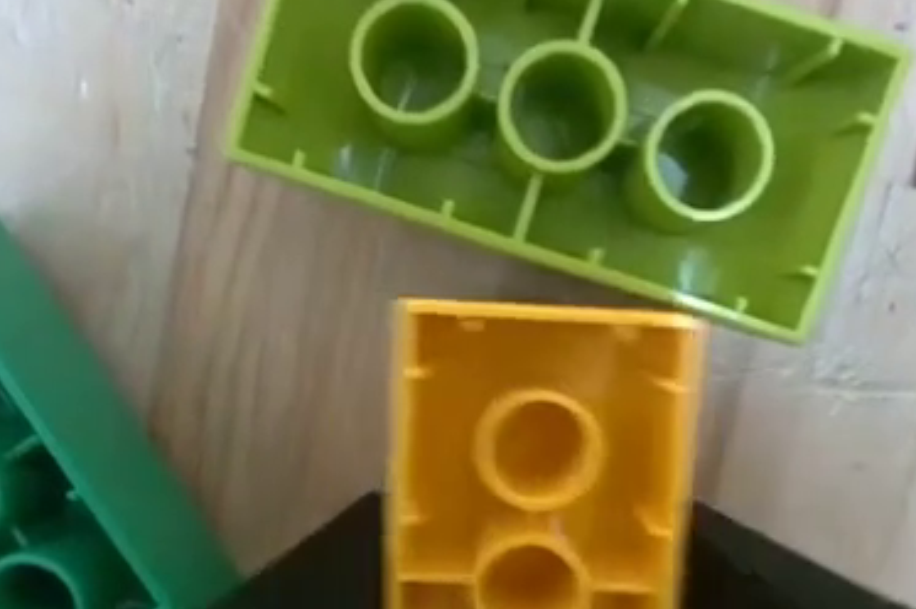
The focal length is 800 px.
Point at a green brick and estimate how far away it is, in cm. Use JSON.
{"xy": [551, 96], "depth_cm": 9.8}
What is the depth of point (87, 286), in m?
0.107
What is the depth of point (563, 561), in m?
0.091
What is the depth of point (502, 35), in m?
0.101
